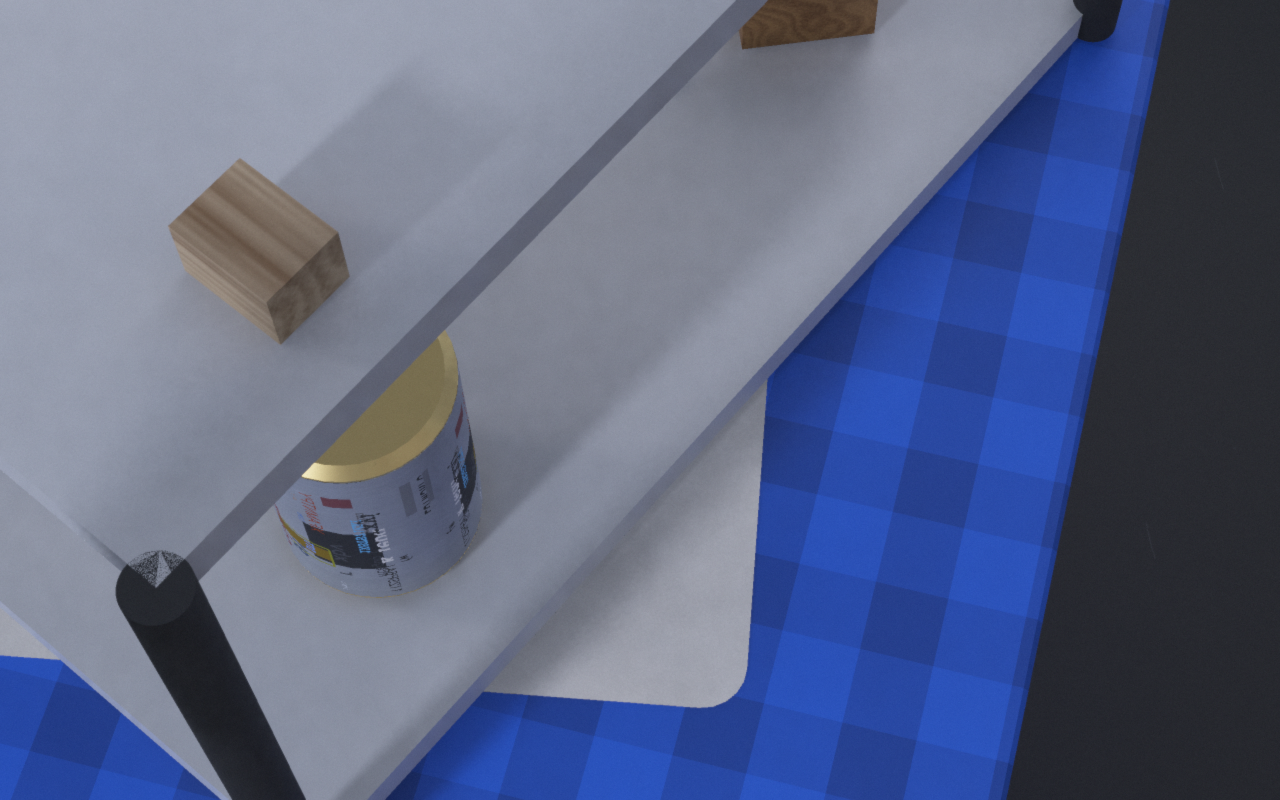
Q: So which is further, the point at (513, 480) or the point at (1246, 668)?
A: the point at (513, 480) B: the point at (1246, 668)
A: B: the point at (1246, 668)
Q: I'd like the distance from the camera to the block at (260, 250).
A: 62.0 centimetres B: 96.0 centimetres
A: A: 62.0 centimetres
Q: Can you tell how far the point at (194, 400) is from the camera?
A: 62.8 centimetres B: 91.0 centimetres C: 132.0 centimetres
A: A: 62.8 centimetres
